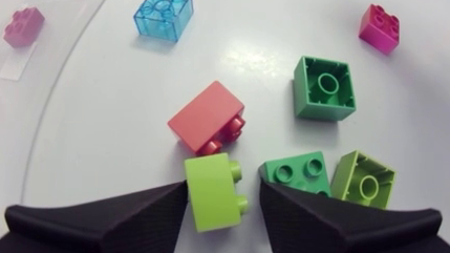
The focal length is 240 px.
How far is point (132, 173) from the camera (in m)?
0.13
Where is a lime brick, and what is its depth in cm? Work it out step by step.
Pixel: (215, 194)
Opposite edges: (209, 155), (223, 227)
Span in pixels = sqrt((223 - 209)^2 + (227 - 155)^2) = 73 px
True span: about 3.1 cm
Depth = focal length * true span / span in pixels = 240 * 3.1 / 73 = 10.2 cm
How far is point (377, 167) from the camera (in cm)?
11.3
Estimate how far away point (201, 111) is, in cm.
10.7
